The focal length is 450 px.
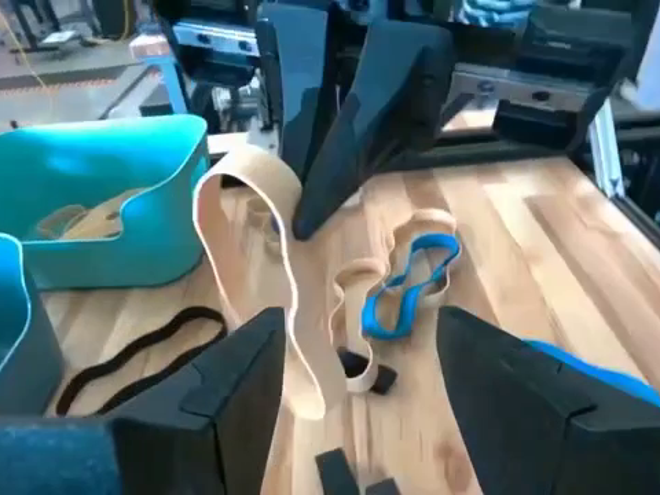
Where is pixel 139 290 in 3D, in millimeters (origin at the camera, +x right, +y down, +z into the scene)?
(-198, 45, 461)

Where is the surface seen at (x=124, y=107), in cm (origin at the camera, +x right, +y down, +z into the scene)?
(-158.2, -107.3, 340.3)

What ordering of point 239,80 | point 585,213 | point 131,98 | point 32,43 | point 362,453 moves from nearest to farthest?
point 239,80 → point 362,453 → point 585,213 → point 131,98 → point 32,43

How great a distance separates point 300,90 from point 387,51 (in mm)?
32

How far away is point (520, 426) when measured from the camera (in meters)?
0.07

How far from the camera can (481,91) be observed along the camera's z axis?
6.74 inches

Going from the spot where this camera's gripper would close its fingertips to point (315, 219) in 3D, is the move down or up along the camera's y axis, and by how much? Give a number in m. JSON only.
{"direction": "up", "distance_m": 0.029}

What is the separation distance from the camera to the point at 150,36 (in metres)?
1.54

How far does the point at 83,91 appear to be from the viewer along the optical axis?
12.462ft

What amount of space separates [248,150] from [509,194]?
1.554ft

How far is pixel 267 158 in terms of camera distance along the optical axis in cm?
14.0

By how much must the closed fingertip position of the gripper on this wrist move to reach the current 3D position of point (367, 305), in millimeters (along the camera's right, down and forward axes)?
(23, 29, 268)

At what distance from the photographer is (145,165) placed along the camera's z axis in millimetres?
556

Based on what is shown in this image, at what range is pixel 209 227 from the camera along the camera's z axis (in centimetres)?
14.3

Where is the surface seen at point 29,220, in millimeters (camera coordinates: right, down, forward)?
(-379, -34, 554)

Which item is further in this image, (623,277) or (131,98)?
(131,98)

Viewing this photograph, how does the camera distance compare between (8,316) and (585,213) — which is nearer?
(8,316)

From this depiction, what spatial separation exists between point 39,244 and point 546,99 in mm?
433

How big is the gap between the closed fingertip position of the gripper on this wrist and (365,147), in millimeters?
69

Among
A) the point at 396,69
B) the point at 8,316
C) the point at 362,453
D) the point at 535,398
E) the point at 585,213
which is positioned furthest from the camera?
the point at 585,213

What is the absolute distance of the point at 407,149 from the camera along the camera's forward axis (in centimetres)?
19.3

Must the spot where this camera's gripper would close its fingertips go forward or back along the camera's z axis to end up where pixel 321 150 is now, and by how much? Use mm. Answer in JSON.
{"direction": "forward", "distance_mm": 42}

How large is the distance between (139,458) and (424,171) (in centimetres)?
60.1

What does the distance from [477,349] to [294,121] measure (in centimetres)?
10.3

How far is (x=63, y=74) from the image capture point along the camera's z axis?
4268 millimetres

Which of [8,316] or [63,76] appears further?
[63,76]

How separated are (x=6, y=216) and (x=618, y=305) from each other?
26.01 inches
